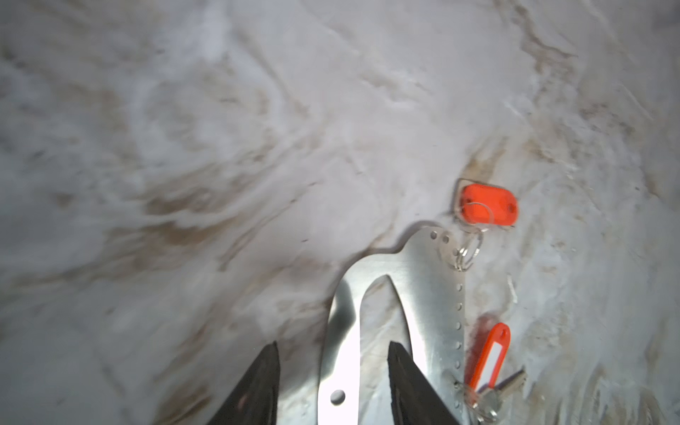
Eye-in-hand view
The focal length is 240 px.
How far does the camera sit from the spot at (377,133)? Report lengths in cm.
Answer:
approx. 12.5 cm
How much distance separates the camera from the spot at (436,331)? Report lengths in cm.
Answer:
approx. 13.4 cm
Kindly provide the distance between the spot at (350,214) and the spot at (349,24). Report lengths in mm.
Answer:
approx. 92 mm
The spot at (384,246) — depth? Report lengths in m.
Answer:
approx. 0.124 m
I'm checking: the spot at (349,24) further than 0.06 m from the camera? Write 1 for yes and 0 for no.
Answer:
1
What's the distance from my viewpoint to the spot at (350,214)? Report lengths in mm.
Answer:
approx. 118 mm
